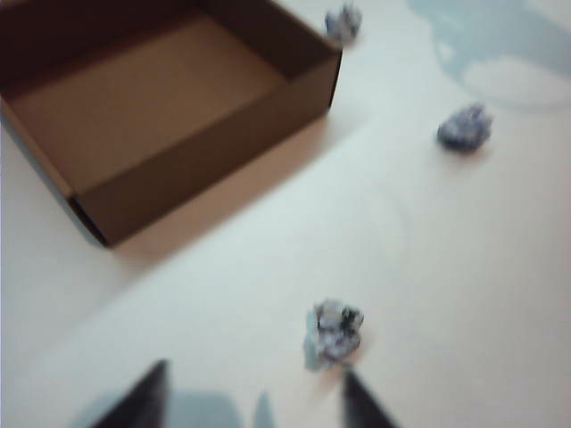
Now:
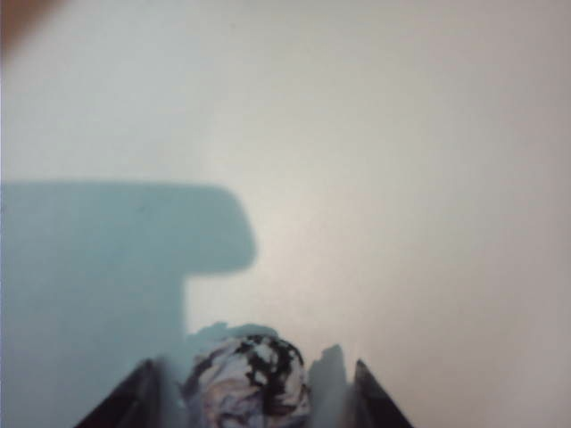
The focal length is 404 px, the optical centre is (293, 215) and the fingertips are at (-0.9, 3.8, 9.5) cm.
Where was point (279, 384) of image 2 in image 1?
[352, 319]
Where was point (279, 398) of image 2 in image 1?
[350, 324]
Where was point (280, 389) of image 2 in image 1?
[351, 320]
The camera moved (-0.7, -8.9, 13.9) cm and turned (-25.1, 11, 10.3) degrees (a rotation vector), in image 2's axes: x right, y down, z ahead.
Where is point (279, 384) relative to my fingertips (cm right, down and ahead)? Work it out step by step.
Same point in image 1: (352, 319)
Lens distortion: small
Without the rotation = (352, 319) rotated by (25.1, -11, -10.3) degrees = (274, 134)
Parallax in y = 134 - 384 = -250 px
Pixels from centre = 134 - 215 = -81 px
Depth = (focal length · move down - pixels from centre · move ahead) / parallax = (404 · (-8.9) - (-81) · 13.9) / (-250) = (-3595.6 - (-1125.9)) / (-250) = -2469.7 / (-250) = 9.9 cm
Right of the camera = (x - centre x) · depth / focal length = (279 - 293) · 9.9 / 404 = -0.3 cm
Down from the camera = (y - centre y) · depth / focal length = (384 - 215) · 9.9 / 404 = 4.1 cm
Offset = (right, down, depth) - fingertips = (-0.3, 4.1, 9.9) - (-0.9, 3.8, 9.5) = (0.6, 0.3, 0.4) cm
Would the fingertips close on that exact spot? yes
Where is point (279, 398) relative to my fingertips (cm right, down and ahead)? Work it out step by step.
Same point in image 1: (350, 324)
Lens distortion: small
Without the rotation = (350, 324) rotated by (25.1, -11, -10.3) degrees = (273, 139)
Parallax in y = 139 - 398 = -259 px
Pixels from centre = 139 - 215 = -76 px
Depth = (focal length · move down - pixels from centre · move ahead) / parallax = (404 · (-8.9) - (-76) · 13.9) / (-259) = (-3595.6 - (-1056.4)) / (-259) = -2539.2 / (-259) = 9.8 cm
Right of the camera = (x - centre x) · depth / focal length = (279 - 293) · 9.8 / 404 = -0.3 cm
Down from the camera = (y - centre y) · depth / focal length = (398 - 215) · 9.8 / 404 = 4.4 cm
Offset = (right, down, depth) - fingertips = (-0.3, 4.4, 9.8) - (-0.9, 3.8, 9.5) = (0.6, 0.6, 0.3) cm
Would the fingertips close on that exact spot? yes
